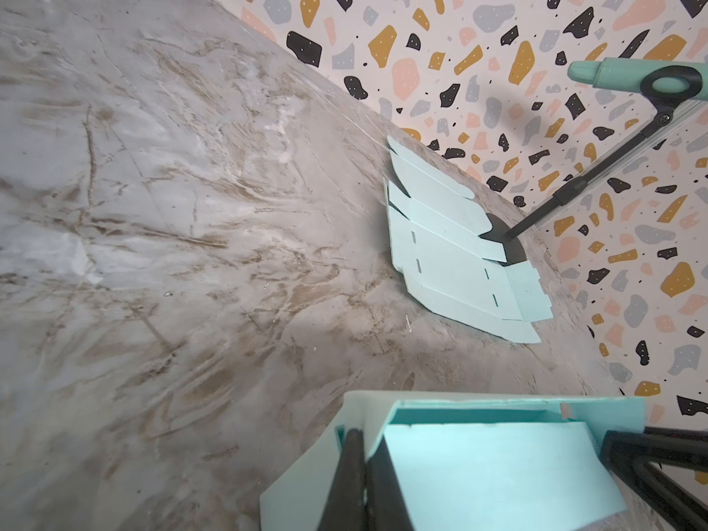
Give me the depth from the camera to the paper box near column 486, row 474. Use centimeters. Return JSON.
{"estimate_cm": 11.4}
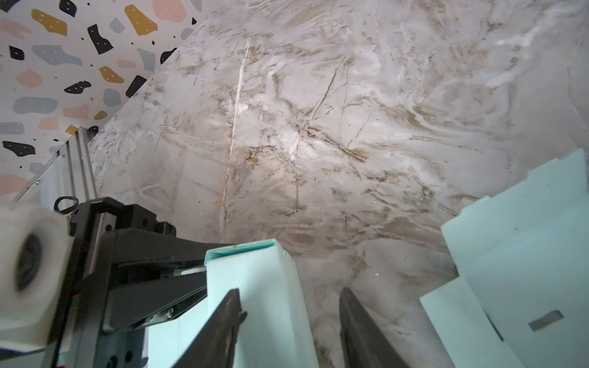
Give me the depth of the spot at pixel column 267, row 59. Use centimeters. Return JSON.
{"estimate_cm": 31.3}
